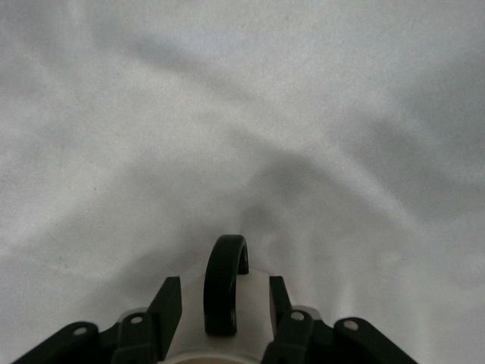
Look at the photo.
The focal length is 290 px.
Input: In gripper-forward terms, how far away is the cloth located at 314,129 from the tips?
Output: 26 millimetres
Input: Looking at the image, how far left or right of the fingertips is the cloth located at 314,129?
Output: 54 millimetres right
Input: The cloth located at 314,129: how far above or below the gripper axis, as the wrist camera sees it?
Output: 90 millimetres up
